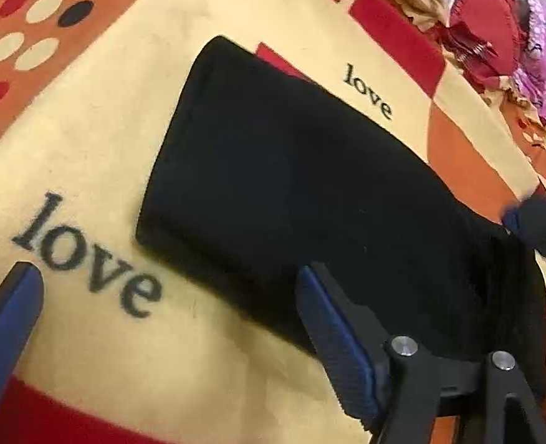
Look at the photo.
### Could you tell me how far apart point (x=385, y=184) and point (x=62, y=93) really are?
about 16.5 cm

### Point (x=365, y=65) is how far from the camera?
about 30.5 cm

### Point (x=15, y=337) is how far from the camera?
about 8.0 cm

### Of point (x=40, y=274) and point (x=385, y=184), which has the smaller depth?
point (x=40, y=274)

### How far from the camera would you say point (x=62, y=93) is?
about 13.8 cm

